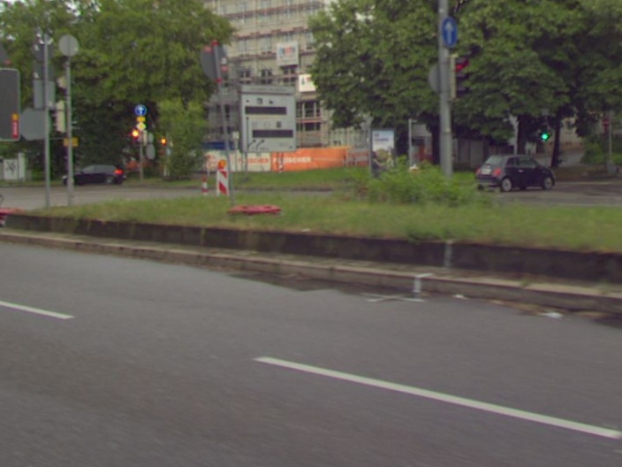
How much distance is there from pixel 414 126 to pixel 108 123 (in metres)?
25.1

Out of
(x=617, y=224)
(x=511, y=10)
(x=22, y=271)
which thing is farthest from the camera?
(x=511, y=10)

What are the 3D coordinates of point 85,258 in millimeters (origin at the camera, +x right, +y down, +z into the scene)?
(-3886, 393, 15918)

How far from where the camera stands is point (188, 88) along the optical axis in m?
61.7

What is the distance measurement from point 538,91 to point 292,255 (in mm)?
37793

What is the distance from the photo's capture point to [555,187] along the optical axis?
4703 cm

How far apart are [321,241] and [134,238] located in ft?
14.9

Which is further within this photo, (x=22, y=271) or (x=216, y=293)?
(x=22, y=271)

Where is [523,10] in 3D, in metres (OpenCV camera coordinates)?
(12.32, -12.54, 49.26)

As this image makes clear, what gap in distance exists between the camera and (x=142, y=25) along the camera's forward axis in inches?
2437

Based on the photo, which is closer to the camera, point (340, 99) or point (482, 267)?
point (482, 267)

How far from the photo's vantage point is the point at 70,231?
17.5 m

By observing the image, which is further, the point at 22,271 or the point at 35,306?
the point at 22,271

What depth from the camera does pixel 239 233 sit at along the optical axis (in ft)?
45.9

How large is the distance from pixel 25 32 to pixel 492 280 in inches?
2395

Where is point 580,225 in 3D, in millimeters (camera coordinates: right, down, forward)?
(4058, -99, 12955)

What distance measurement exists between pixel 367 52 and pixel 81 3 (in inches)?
1246

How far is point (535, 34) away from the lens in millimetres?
44577

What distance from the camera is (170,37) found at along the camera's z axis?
62151 mm

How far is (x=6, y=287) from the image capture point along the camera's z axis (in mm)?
12695

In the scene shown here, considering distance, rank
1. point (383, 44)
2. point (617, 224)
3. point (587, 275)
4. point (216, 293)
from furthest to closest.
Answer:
1. point (383, 44)
2. point (617, 224)
3. point (216, 293)
4. point (587, 275)

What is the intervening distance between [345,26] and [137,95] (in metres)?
18.5

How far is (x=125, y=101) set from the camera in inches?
2459
